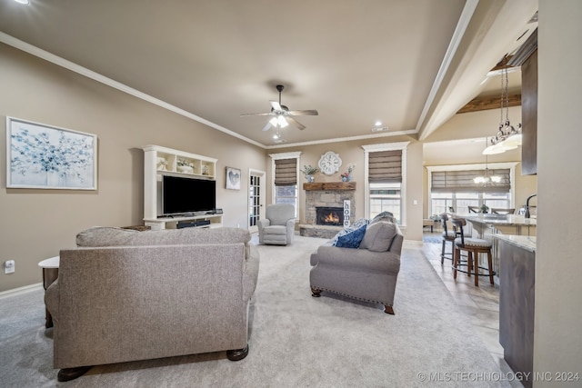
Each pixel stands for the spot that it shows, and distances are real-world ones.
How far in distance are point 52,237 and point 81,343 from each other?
2209 mm

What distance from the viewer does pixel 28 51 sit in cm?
247

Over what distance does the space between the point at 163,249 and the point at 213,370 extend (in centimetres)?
87

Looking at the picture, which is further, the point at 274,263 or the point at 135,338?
the point at 274,263

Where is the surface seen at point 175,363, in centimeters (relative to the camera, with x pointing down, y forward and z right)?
(117, 146, -79)

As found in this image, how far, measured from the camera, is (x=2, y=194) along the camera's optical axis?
2.33 metres

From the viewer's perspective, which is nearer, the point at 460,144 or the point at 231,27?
the point at 231,27

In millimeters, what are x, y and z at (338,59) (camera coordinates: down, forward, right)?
(-1690, 2672, 599)

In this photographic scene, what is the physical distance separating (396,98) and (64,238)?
538cm

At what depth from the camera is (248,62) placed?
2.72 meters

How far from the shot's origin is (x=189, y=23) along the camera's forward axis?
7.01ft

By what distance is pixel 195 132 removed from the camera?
466 centimetres

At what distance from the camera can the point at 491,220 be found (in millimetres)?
2957

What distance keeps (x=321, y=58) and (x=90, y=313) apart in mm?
3207

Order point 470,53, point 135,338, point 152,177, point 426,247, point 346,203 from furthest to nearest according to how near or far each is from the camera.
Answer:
point 346,203
point 426,247
point 152,177
point 470,53
point 135,338

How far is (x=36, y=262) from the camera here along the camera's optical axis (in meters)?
2.55

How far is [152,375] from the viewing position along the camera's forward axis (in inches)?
53.7

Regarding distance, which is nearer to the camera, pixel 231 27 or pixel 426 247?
pixel 231 27

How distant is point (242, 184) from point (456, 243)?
495cm

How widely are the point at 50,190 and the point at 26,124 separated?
2.56 feet

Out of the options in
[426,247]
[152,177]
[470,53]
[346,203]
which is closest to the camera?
[470,53]

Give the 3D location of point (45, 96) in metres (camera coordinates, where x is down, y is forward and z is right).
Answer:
(-1.20, 2.62, -3.02)

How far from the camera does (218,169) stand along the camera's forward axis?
5309 millimetres
